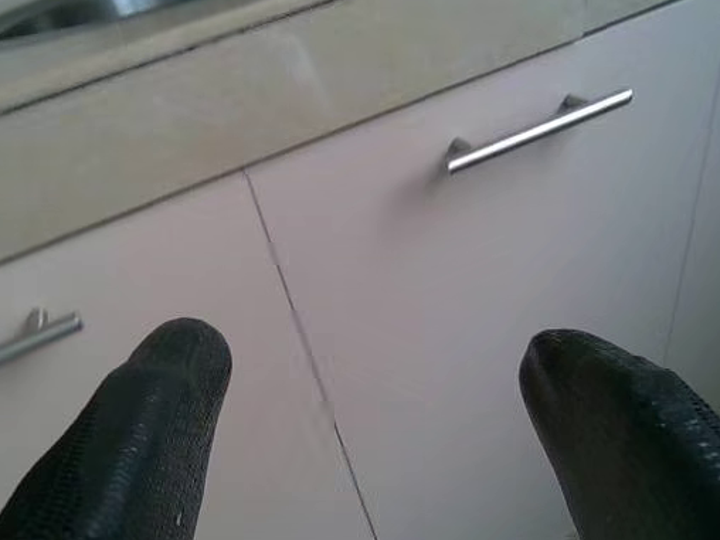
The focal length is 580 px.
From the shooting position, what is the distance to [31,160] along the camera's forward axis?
0.961 feet

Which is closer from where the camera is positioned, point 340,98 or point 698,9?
point 340,98

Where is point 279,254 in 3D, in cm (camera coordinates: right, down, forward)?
(-5.4, -1.0, 38.7)

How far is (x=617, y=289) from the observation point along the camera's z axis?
56.3 cm

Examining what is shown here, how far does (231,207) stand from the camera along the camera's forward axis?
356 millimetres

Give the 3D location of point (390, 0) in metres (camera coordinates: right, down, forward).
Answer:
(0.017, -0.152, 0.330)

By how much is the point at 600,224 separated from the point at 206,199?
0.338m

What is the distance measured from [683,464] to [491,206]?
0.389m

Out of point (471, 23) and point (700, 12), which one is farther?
point (700, 12)

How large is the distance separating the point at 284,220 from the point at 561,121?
7.96 inches

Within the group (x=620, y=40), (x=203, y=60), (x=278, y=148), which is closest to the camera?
(x=203, y=60)

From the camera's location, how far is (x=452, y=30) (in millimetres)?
356

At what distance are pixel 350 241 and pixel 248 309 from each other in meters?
0.086

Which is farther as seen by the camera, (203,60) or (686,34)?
(686,34)

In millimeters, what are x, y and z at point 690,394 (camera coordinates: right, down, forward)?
(40, 15, 71)

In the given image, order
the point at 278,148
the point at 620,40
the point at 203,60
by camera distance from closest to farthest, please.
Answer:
the point at 203,60 < the point at 278,148 < the point at 620,40

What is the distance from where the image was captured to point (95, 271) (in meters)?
0.338

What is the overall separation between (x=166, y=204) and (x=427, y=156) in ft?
0.571

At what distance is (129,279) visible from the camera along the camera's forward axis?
35.0 cm

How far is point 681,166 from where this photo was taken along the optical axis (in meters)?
0.512

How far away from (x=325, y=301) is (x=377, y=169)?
104mm

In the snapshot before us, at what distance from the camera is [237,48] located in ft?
1.010

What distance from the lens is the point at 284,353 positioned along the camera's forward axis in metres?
0.432
